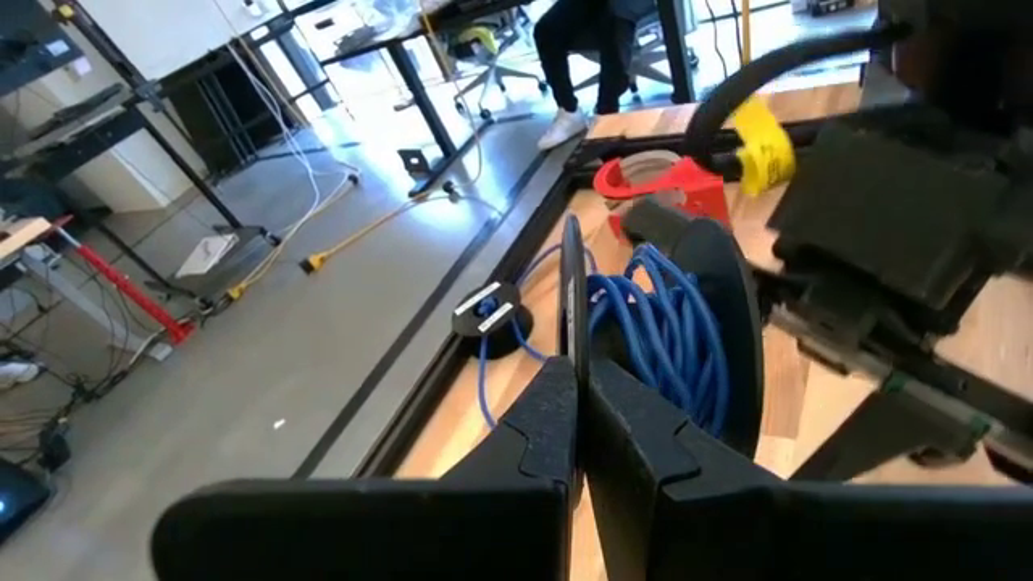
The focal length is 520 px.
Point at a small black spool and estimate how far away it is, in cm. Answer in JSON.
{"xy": [478, 323], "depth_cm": 46.7}
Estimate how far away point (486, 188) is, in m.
2.861
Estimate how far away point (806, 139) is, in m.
0.512
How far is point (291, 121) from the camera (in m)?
4.499
